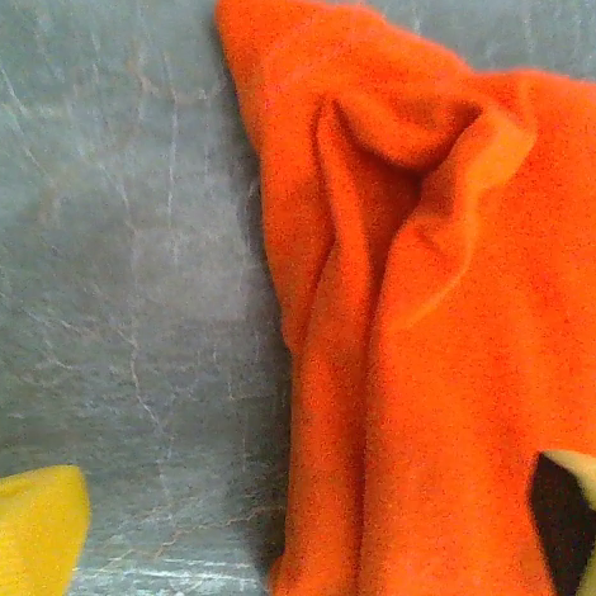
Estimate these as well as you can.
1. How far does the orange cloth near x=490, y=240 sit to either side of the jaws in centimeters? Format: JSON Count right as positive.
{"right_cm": 4.3}
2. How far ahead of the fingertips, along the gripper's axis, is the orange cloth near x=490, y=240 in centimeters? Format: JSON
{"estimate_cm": 4.1}
